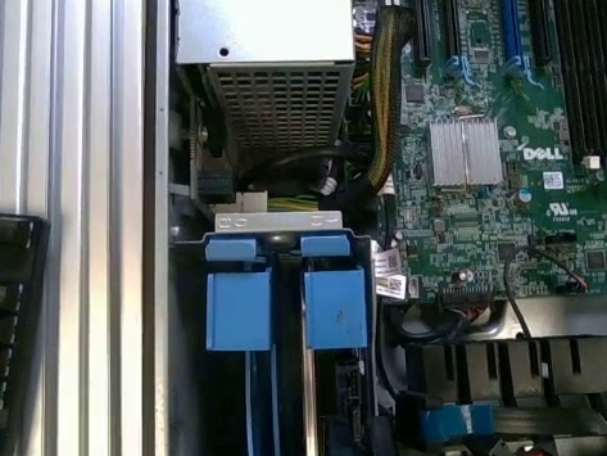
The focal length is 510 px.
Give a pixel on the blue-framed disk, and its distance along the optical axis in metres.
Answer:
(336, 308), 0.169 metres

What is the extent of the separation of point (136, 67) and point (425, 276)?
24.1 cm

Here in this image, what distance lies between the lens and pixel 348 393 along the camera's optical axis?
169 millimetres

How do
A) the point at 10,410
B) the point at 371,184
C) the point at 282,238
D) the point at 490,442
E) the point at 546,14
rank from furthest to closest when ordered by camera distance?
1. the point at 546,14
2. the point at 10,410
3. the point at 371,184
4. the point at 490,442
5. the point at 282,238

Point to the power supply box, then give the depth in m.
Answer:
(266, 39), 0.175 m

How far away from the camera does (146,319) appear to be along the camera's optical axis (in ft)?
1.066

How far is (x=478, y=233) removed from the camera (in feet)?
1.022

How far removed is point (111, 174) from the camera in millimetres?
340

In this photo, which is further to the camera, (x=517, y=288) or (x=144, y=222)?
(x=144, y=222)

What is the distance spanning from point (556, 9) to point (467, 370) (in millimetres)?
256

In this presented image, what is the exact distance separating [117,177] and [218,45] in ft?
0.633

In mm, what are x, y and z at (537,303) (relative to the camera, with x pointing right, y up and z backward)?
(149, -48, -315)

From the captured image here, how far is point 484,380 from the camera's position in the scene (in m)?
0.227

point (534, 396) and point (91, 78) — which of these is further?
point (91, 78)

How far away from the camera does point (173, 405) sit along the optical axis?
0.157m

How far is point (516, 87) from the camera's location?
0.328m

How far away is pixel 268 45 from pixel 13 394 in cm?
25.9

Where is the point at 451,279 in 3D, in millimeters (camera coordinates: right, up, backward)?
(91, -32, -307)

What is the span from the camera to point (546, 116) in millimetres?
325
